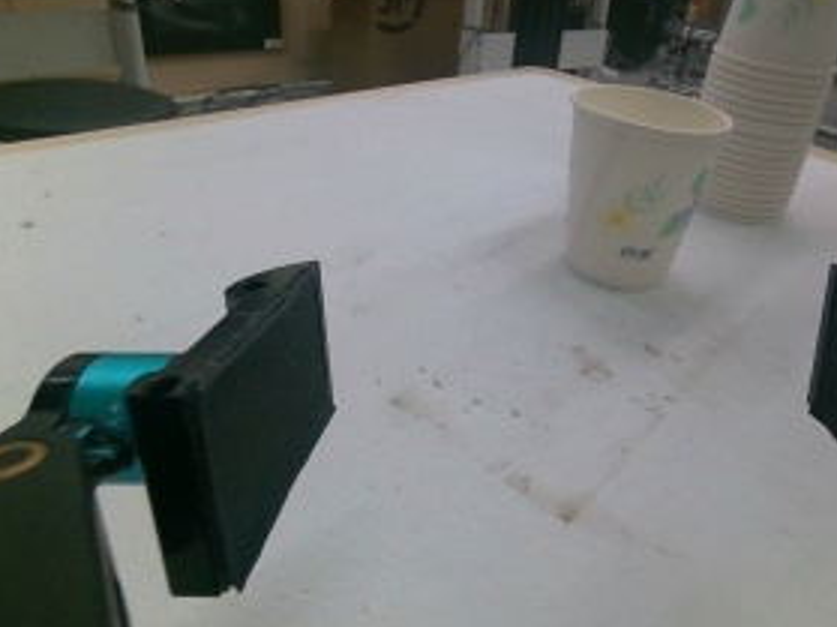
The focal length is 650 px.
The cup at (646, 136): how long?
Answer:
9.9cm.
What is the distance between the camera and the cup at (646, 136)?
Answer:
26.2cm.
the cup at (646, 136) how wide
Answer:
5.5cm.
